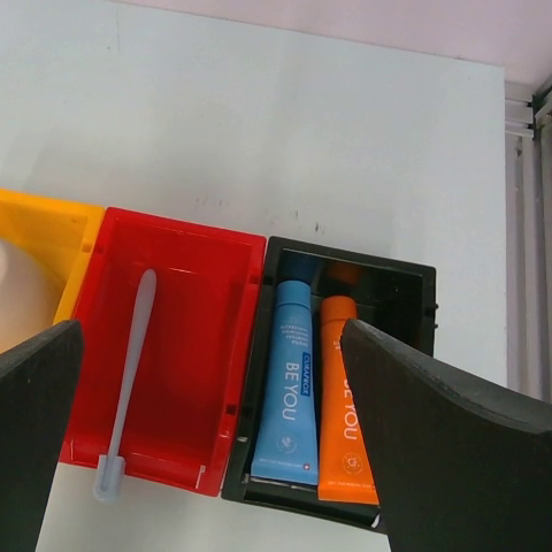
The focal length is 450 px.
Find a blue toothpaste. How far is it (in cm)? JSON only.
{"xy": [284, 457], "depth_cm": 30.2}
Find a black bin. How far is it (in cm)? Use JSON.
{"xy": [391, 292], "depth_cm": 34.6}
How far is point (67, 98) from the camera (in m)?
0.468
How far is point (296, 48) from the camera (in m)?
0.491
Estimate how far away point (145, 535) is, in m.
0.327
